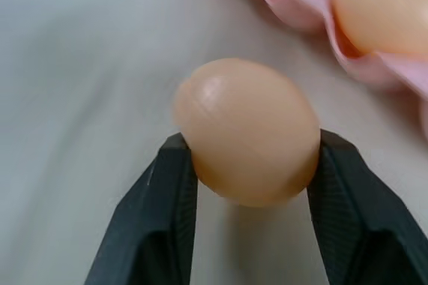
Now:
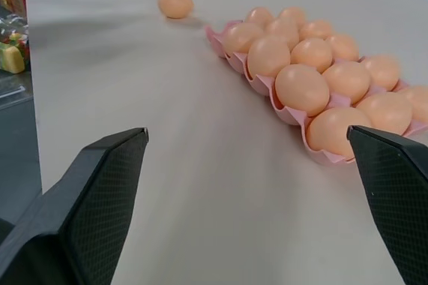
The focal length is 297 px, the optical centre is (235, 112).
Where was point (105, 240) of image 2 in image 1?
on the gripper
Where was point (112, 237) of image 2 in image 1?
on the gripper
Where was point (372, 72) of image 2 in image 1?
out of view
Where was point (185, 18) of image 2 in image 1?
out of view
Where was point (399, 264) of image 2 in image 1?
on the gripper
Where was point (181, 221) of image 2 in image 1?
out of view
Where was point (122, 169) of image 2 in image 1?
on the gripper
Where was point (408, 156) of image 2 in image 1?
on the gripper
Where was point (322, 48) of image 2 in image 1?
out of view
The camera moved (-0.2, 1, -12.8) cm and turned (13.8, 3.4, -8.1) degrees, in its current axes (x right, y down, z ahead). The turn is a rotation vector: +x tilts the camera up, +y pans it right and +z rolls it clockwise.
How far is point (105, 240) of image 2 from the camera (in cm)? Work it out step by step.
In image 1: it moves with the camera, so can't triangulate
Estimated depth ≈ 6.8 cm
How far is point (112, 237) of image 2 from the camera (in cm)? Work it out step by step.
In image 1: it moves with the camera, so can't triangulate
Estimated depth ≈ 7.2 cm
